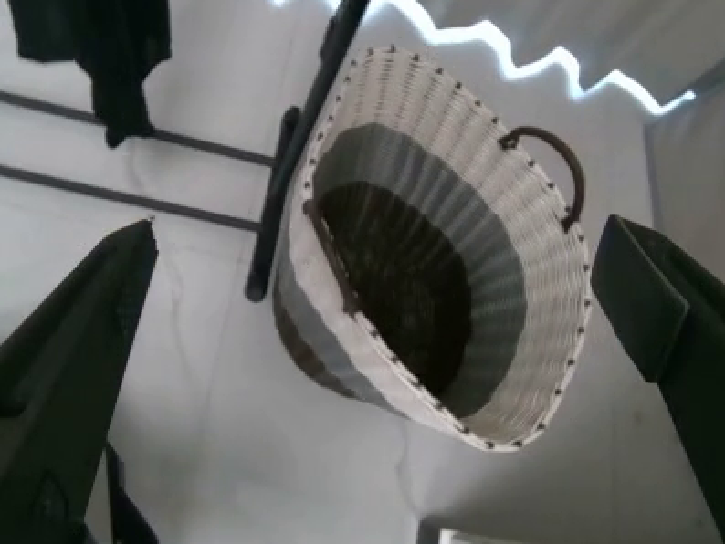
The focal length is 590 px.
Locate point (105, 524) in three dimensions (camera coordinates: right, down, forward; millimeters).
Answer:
(-305, 300, 687)

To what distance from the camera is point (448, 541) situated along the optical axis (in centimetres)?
94.6

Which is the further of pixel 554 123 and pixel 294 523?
pixel 554 123

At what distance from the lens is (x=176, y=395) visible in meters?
0.976

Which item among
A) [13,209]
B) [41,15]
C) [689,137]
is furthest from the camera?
[689,137]

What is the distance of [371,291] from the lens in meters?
1.115

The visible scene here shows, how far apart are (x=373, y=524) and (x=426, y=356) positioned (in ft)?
0.987

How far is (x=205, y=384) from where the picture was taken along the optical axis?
39.19 inches

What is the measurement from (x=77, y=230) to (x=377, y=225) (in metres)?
0.528

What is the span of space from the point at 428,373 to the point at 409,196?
30.2 cm

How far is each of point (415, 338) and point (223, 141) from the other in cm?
52.4

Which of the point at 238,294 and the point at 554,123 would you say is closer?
the point at 238,294

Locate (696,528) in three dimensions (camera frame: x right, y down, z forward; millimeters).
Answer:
(672, 516, 1223)

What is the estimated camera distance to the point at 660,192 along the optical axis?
1.427 m

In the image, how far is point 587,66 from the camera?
4.804ft

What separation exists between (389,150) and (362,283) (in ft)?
0.926

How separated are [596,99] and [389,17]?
0.563 metres

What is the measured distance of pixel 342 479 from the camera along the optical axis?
1026 mm

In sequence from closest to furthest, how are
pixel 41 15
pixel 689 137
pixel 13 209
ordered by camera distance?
1. pixel 41 15
2. pixel 13 209
3. pixel 689 137

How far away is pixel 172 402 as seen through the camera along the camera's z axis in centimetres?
97.0

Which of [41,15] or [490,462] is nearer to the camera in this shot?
[41,15]

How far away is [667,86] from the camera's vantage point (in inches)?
57.33

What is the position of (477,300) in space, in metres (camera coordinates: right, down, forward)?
(0.186, 0.045, 0.973)
